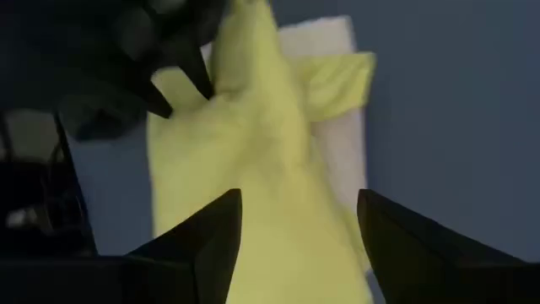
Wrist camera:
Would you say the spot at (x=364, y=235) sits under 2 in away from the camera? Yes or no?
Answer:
no
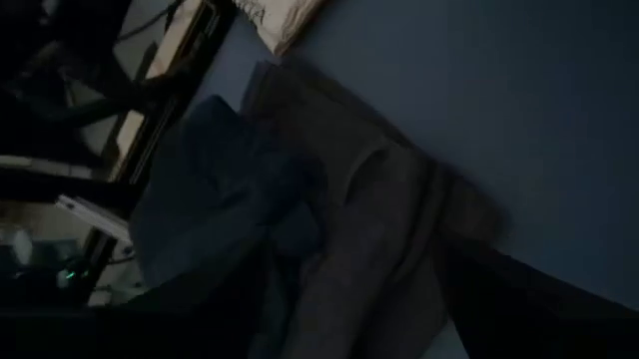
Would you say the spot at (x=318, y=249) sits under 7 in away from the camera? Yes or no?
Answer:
no
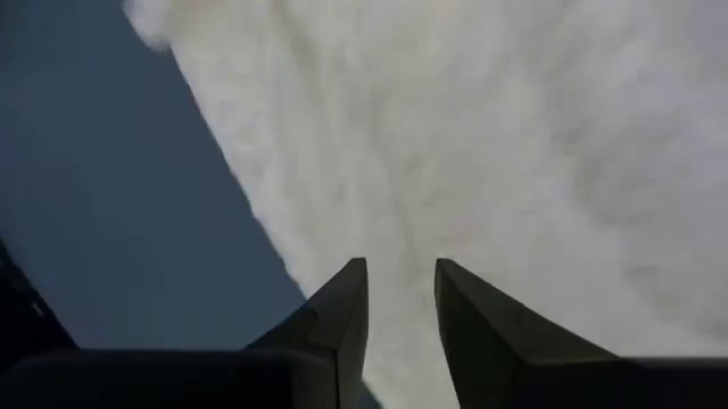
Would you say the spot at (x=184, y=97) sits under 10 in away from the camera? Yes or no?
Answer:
yes
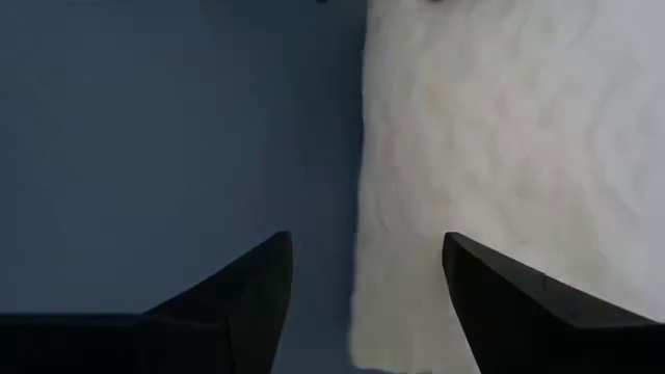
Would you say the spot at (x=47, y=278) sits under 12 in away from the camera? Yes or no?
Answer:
yes
